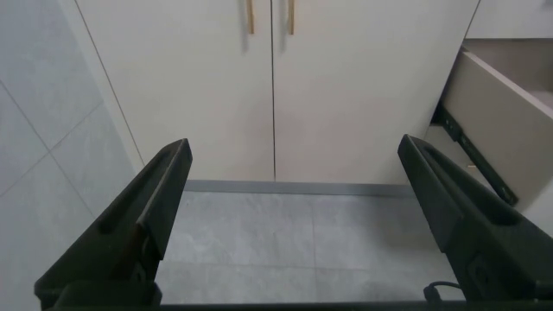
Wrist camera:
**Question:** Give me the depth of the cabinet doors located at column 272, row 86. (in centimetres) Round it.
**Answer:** 70 cm.

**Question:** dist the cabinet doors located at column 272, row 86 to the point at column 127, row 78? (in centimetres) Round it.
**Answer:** 37 cm.

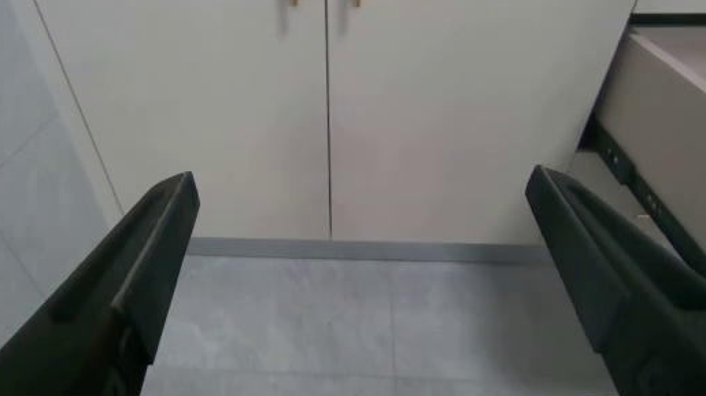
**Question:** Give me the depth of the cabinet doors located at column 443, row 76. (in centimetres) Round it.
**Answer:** 68 cm.

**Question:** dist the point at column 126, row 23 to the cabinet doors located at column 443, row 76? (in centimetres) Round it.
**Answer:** 47 cm.

